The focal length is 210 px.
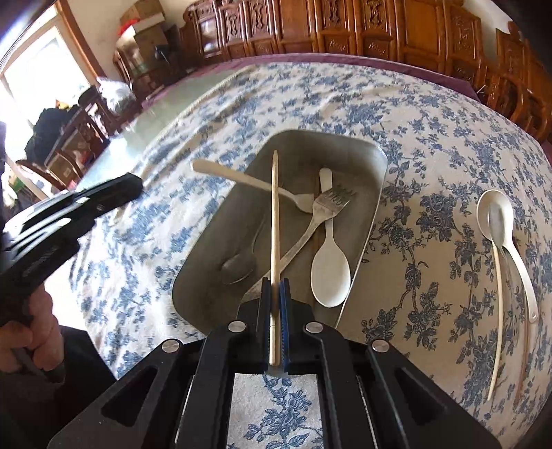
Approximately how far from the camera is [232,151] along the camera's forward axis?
30.5 cm

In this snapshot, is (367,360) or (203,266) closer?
(367,360)

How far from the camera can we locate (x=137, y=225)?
0.279 meters

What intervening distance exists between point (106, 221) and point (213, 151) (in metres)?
0.246

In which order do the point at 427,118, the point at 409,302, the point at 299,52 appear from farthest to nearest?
the point at 299,52
the point at 427,118
the point at 409,302

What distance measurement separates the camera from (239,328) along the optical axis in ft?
0.254

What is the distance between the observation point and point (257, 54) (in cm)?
104.1

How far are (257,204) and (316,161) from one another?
3.28 inches

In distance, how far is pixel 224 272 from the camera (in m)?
0.199

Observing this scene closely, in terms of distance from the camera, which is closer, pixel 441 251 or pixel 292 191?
pixel 441 251

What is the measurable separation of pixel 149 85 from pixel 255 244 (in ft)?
5.821

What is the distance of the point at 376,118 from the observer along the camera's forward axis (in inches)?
10.96

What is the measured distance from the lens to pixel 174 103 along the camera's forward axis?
546 millimetres

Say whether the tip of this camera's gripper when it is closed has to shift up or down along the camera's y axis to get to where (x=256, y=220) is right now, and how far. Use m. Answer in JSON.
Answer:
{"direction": "up", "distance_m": 0.050}

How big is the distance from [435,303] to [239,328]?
17.3cm

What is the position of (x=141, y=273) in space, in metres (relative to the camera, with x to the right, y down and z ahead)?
(-0.170, 0.052, 0.229)

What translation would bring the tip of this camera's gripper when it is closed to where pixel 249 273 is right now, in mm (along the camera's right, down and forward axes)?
(-25, 2, 70)

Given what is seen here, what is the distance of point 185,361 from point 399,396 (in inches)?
2.92

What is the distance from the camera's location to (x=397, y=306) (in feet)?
0.502

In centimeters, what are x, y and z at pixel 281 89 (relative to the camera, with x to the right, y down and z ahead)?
(1.5, -31.6, 39.2)

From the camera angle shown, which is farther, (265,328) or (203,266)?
(203,266)

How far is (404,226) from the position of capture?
186 mm

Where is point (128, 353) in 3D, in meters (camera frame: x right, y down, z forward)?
(-0.176, 0.144, 0.180)

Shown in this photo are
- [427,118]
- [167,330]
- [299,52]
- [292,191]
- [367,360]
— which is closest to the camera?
[367,360]

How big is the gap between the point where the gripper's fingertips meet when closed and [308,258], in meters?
0.072

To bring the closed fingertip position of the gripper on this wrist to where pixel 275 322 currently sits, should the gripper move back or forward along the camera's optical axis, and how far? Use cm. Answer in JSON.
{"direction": "back", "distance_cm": 2.4}

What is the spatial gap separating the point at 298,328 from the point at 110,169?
62.8cm
